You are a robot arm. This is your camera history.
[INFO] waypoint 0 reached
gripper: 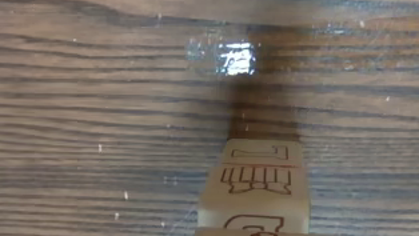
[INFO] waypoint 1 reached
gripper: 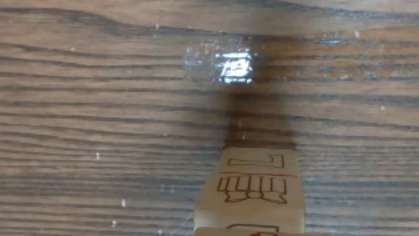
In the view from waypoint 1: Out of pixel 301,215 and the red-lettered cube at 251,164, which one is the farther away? The red-lettered cube at 251,164.
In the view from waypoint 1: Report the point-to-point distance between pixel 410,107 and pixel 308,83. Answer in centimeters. About 4.0 centimetres.
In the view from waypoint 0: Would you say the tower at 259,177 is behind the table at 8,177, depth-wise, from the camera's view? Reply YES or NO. NO.
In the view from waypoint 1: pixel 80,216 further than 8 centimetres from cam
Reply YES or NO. YES.
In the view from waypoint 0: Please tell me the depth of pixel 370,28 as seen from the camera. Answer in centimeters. About 15.6 centimetres.
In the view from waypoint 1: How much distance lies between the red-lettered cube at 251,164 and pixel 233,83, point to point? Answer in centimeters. About 3.6 centimetres.
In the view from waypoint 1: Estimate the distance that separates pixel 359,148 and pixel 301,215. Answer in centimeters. About 6.4 centimetres.
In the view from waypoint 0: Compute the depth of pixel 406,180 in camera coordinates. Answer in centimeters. About 16.6 centimetres.
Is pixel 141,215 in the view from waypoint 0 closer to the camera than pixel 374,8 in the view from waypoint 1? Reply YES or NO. NO.
